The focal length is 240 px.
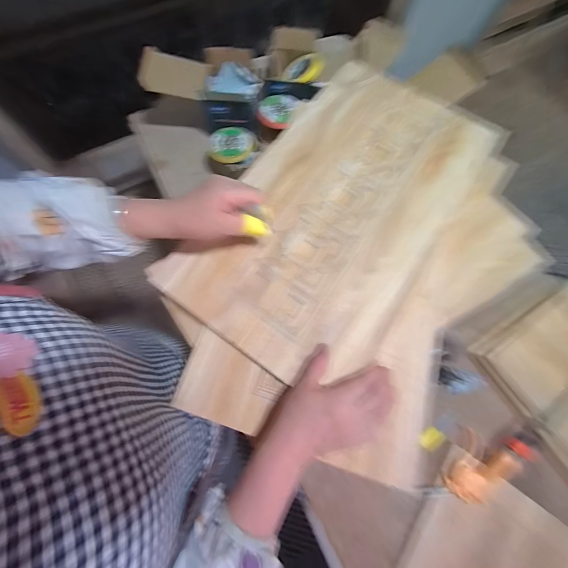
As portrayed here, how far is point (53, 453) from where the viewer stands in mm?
154

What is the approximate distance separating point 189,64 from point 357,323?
776 mm

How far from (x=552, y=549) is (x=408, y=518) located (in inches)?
9.22

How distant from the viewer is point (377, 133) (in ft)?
1.440

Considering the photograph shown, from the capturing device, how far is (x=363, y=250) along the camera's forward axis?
0.372 meters

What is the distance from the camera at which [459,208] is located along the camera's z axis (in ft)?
1.330

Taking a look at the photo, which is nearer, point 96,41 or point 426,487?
point 426,487

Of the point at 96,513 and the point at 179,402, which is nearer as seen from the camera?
the point at 96,513

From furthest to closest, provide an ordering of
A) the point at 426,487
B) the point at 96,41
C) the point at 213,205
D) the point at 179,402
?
1. the point at 96,41
2. the point at 426,487
3. the point at 179,402
4. the point at 213,205

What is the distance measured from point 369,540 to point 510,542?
25.7 cm

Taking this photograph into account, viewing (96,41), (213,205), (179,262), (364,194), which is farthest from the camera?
(96,41)

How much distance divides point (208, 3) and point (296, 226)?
4.761ft

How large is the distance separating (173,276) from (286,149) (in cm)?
28.7

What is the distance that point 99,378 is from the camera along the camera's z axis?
7.82 inches

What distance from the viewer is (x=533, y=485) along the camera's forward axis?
0.491 metres

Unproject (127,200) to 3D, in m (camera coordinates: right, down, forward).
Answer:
(-0.192, -0.103, 0.298)

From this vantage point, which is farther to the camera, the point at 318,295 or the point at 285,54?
the point at 285,54

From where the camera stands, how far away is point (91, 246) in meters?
0.282

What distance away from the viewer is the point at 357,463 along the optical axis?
0.302 meters

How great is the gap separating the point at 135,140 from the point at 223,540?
144.9cm

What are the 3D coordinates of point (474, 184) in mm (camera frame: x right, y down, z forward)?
(329, -173, 420)

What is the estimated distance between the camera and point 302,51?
0.679 m

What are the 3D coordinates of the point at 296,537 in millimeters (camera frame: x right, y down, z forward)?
(55, 1091, 1046)
